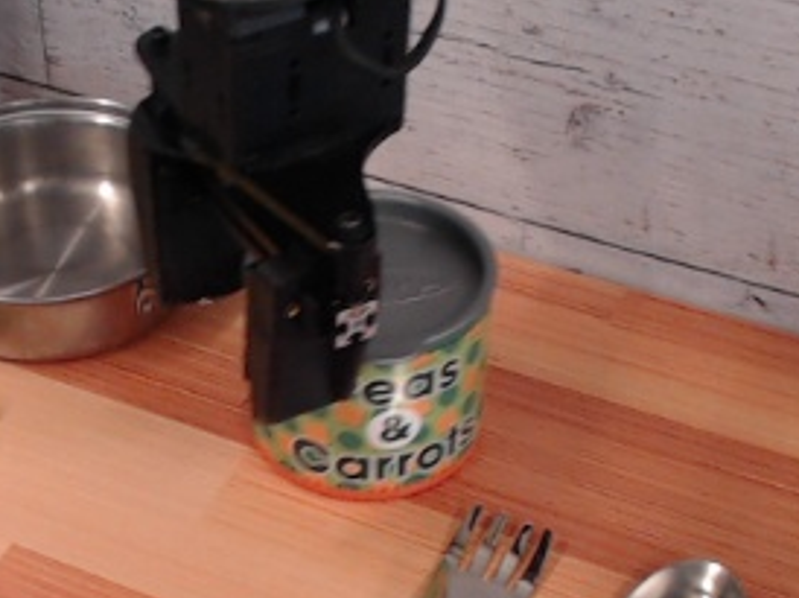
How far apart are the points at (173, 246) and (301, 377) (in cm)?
5.9
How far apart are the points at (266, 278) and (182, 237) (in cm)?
6.8
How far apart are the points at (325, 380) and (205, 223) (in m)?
0.060
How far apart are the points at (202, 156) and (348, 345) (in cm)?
5.7
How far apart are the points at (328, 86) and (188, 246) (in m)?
0.077
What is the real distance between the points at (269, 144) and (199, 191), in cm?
4.4
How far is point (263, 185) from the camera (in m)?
0.391
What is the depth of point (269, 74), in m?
0.385
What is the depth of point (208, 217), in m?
0.456
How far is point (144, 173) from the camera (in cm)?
44.1
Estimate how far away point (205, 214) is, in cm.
45.5
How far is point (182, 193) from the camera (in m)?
0.448
